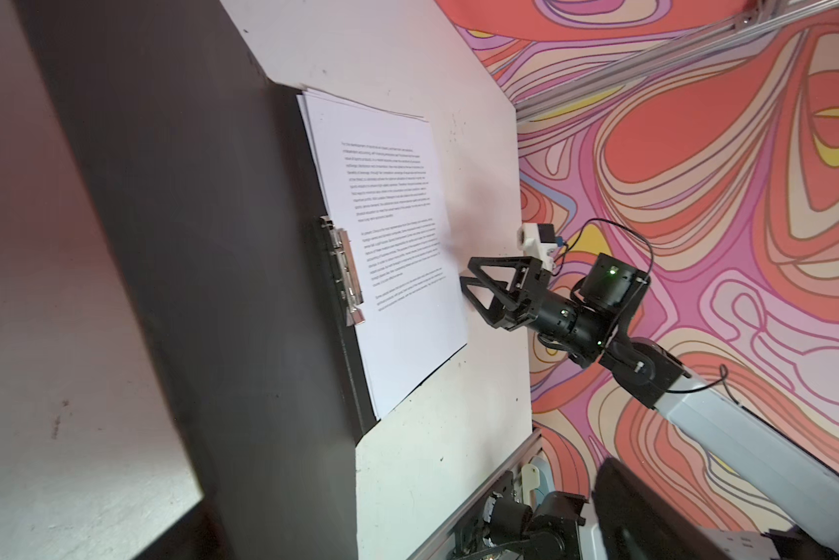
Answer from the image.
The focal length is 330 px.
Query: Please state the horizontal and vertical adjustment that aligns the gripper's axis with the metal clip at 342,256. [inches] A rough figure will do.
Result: 3 in left, 1 in down.
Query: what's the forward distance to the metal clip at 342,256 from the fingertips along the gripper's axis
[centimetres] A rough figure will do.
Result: 24 cm.
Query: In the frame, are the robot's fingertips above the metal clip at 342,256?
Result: No.
